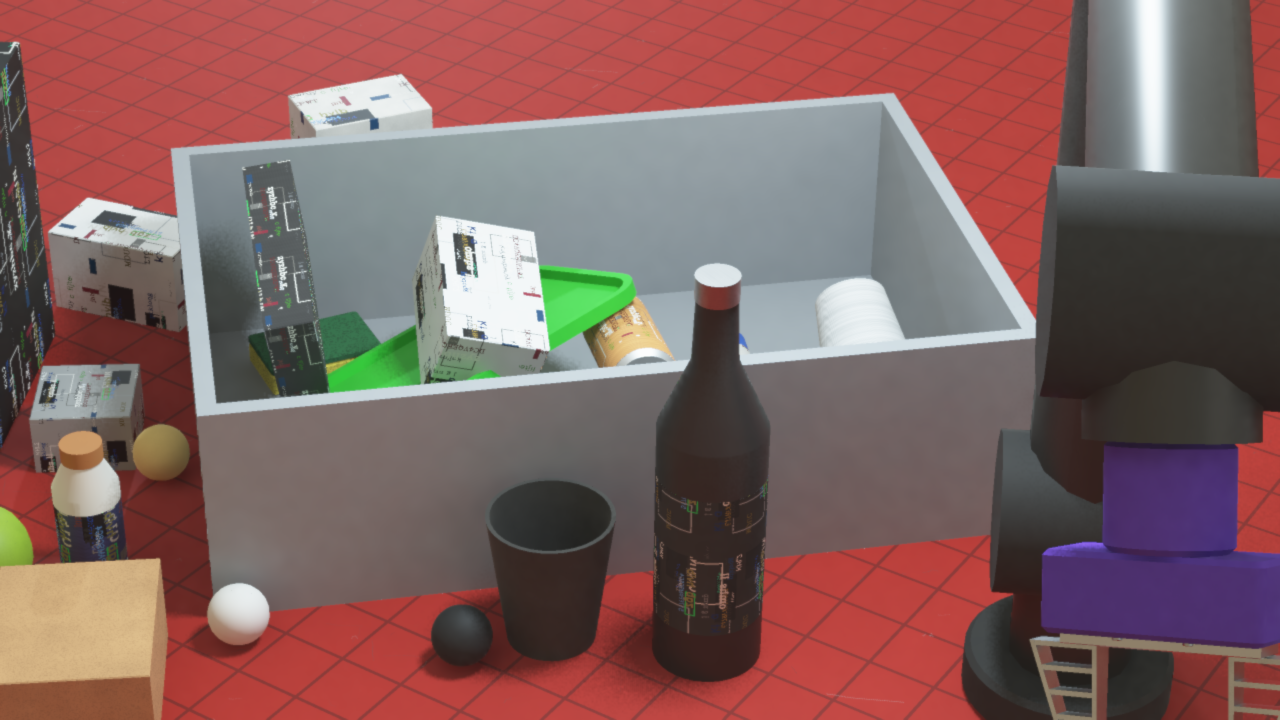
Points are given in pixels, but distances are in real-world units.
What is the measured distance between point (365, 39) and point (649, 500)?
0.954 meters

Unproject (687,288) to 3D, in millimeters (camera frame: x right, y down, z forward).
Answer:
(41, -61, 2263)

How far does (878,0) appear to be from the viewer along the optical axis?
2793mm

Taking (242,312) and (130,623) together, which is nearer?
(130,623)

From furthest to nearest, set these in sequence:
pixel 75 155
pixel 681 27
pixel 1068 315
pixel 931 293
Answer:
pixel 681 27 → pixel 75 155 → pixel 931 293 → pixel 1068 315

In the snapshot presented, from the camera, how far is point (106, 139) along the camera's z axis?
8.199 feet

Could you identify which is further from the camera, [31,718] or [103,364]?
[103,364]

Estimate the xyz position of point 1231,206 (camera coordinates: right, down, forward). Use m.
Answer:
(0.264, -0.068, 1.177)

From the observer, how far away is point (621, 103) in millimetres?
2577

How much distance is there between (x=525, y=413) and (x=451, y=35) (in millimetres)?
955

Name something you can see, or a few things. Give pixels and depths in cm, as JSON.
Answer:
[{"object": "cup", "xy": [550, 582], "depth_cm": 178.6}]

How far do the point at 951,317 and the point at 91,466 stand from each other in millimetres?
672

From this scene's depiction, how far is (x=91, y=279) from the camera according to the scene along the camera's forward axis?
220.6cm

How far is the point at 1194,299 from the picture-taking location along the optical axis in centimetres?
116.4

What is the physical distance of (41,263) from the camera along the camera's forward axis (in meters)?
2.143

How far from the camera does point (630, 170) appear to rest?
2192 millimetres

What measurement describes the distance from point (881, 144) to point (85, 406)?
693 millimetres

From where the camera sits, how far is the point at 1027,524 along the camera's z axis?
169.0cm
